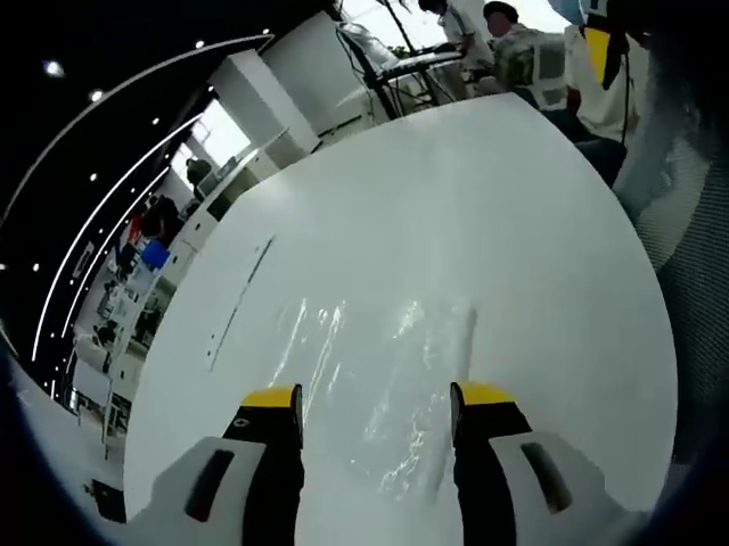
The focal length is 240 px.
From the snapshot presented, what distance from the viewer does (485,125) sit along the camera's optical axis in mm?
237

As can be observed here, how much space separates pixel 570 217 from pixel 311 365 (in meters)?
0.287

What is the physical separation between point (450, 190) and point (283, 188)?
49.5 cm

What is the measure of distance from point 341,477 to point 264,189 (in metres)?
0.813

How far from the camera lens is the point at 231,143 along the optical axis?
153.17 inches

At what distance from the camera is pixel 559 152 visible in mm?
161

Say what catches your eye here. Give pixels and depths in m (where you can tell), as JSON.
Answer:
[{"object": "clear resealable bag", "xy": [382, 381]}, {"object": "white round table", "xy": [456, 228], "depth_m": 0.207}]

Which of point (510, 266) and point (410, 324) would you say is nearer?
point (510, 266)

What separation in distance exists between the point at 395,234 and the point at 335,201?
155 mm

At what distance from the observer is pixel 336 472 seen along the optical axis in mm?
166

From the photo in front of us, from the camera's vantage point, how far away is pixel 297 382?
247 millimetres

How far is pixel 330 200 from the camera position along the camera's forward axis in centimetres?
37.5

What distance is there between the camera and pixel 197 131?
3301 millimetres

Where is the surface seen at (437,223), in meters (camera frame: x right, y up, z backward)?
(0.065, 0.047, -0.222)

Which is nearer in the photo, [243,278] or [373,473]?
[373,473]

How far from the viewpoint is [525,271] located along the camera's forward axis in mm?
151

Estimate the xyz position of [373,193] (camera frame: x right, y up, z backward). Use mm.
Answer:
(3, 105, -308)
